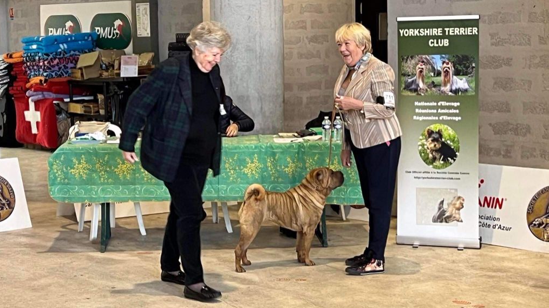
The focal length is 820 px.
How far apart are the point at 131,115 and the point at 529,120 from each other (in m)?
3.43

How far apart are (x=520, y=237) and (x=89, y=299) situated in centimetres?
302

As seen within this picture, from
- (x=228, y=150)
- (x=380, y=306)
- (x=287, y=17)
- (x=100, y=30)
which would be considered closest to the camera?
(x=380, y=306)

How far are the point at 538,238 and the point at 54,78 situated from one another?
761 cm

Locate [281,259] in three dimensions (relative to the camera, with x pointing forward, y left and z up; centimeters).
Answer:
(561, -5, -72)

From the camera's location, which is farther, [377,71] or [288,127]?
[288,127]

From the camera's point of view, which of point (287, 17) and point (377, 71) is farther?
point (287, 17)

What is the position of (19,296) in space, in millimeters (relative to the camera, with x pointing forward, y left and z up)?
(4799, 1494, -838)

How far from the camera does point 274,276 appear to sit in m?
5.16

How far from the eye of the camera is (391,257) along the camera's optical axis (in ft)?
18.4

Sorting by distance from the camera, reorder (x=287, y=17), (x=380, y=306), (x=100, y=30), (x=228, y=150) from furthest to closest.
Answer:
(x=100, y=30) > (x=287, y=17) > (x=228, y=150) > (x=380, y=306)

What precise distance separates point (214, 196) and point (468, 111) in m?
1.89

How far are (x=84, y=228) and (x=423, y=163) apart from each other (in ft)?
9.23

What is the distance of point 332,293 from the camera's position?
15.7ft

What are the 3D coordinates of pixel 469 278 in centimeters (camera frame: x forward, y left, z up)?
(506, -120, -77)

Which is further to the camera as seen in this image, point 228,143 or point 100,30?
point 100,30

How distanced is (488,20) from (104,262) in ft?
11.5

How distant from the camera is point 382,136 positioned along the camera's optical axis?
499 cm

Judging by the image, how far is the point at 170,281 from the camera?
16.4 feet

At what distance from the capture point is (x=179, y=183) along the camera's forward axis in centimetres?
444

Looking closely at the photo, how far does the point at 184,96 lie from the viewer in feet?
14.4

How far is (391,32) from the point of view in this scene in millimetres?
6815

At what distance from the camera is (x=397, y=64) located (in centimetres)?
691
